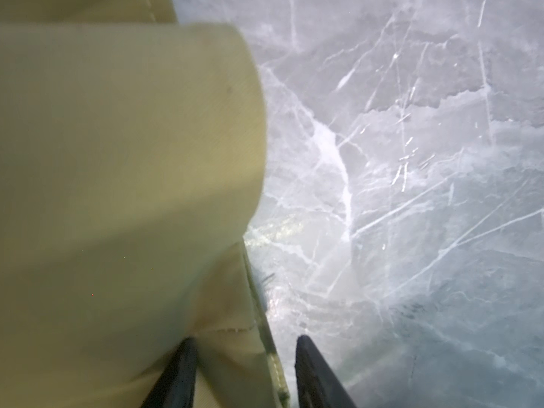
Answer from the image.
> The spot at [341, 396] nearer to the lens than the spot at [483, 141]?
Yes
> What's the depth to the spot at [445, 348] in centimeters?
16.4 centimetres
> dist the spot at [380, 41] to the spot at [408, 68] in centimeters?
1.9 centimetres
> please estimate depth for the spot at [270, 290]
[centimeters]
11.0 centimetres
